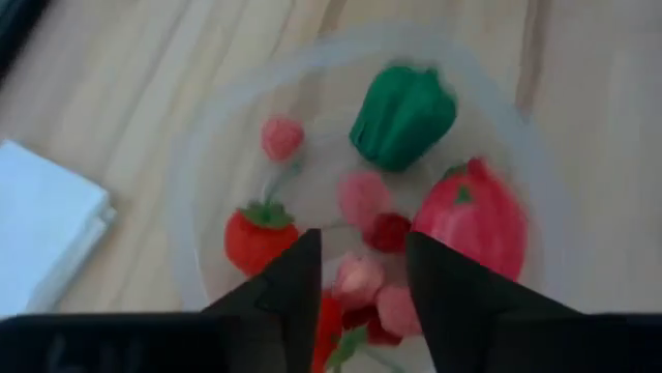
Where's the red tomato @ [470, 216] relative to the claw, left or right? right
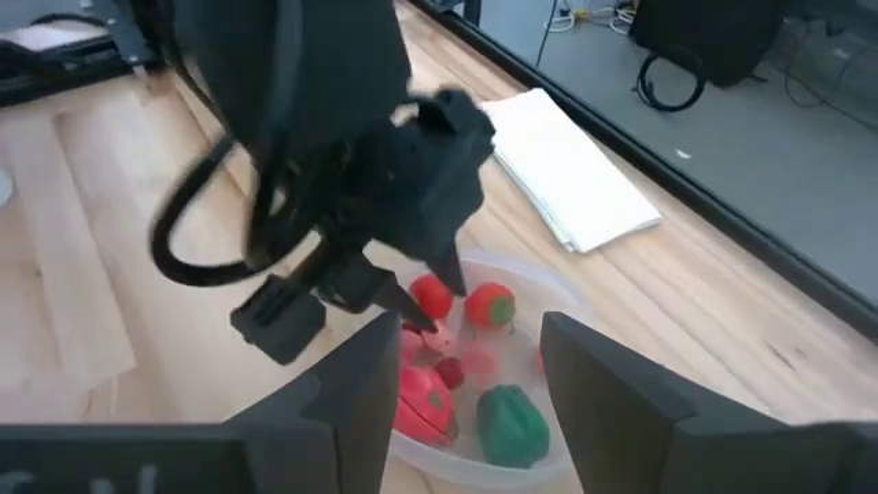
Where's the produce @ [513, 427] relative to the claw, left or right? right
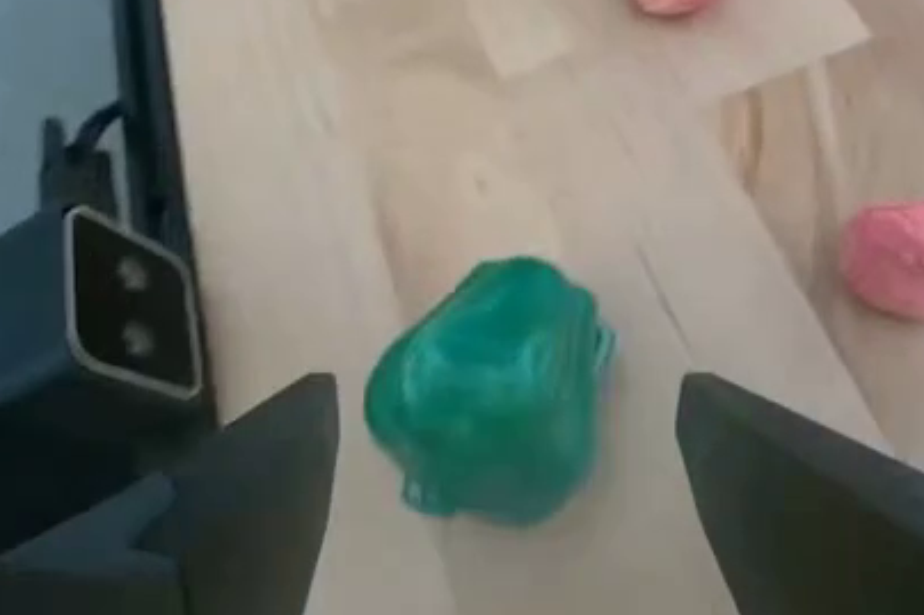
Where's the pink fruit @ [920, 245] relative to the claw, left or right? right
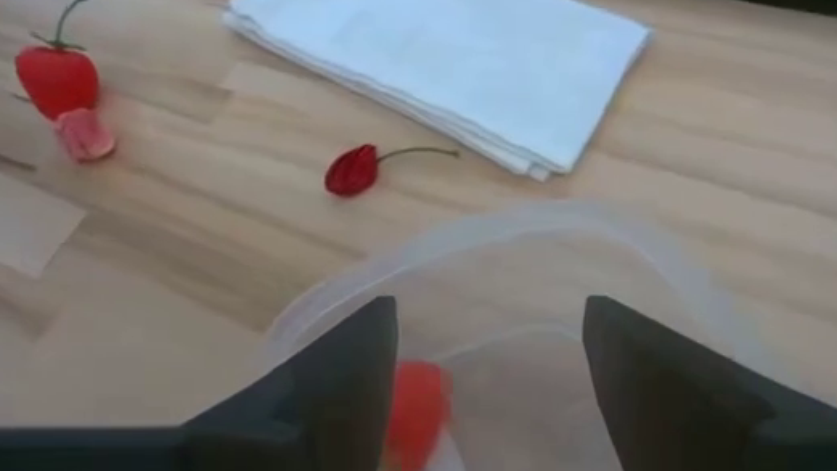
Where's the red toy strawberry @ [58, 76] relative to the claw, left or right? left
